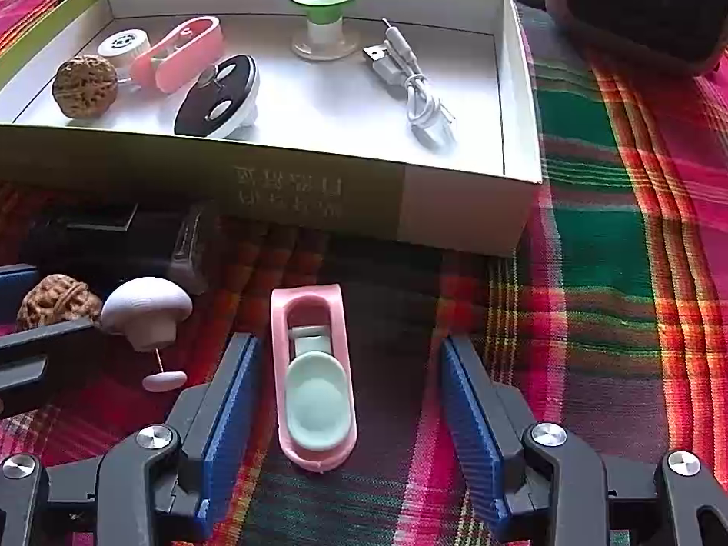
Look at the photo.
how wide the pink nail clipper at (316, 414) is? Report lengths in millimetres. Around 18mm across.
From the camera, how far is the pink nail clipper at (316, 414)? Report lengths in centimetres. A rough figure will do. About 10cm from the camera.
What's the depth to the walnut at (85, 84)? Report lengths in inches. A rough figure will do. It's 7in away.
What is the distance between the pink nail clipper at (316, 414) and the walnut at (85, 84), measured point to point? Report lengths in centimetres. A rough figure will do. Around 17cm.
